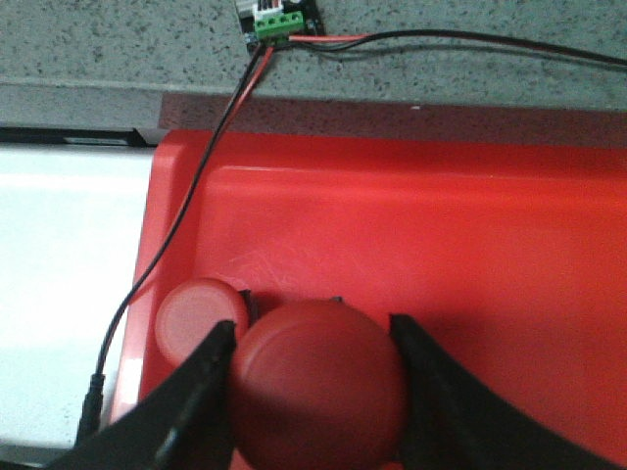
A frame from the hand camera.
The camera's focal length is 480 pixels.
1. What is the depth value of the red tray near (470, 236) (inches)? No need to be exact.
11 in, roughly.
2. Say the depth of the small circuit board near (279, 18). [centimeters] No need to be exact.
I'd estimate 20 cm.
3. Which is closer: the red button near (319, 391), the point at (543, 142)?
The red button near (319, 391) is nearer the lens.
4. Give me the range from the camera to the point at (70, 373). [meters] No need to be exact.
About 0.27 m.
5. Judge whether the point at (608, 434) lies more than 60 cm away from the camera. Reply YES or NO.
NO.
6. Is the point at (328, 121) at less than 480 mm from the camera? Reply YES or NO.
YES.
